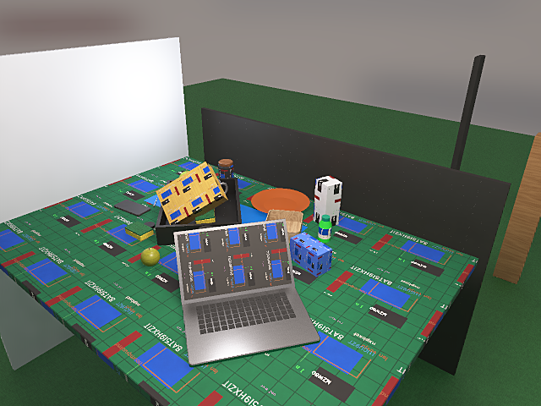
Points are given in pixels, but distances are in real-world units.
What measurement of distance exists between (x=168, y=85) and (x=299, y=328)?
4.622 feet

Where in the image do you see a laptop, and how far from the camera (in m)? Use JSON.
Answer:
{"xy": [239, 293], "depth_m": 1.262}

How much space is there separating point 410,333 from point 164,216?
0.96m

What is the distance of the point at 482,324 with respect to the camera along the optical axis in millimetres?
2155

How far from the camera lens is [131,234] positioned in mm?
1562

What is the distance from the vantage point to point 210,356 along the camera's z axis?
1054 millimetres

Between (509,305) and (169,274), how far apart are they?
1.87 metres

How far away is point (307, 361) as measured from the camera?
3.471 ft

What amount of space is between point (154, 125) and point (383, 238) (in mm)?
1204

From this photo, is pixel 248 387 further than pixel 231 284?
No

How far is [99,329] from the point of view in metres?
1.15

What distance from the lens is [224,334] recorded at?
3.674ft

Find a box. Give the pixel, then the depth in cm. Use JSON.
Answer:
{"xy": [191, 195], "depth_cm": 156.4}

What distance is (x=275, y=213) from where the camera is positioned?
1669 millimetres

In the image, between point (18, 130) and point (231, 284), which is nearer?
point (231, 284)

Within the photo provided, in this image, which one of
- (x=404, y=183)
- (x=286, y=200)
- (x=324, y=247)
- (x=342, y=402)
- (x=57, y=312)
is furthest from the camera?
(x=286, y=200)

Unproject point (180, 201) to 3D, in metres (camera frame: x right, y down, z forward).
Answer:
(-0.330, -0.005, 1.569)

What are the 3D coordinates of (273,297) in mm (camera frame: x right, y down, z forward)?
(9, 276, 1253)

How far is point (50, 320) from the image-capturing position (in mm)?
1937

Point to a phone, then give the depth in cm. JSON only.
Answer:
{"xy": [132, 207], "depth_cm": 175.0}
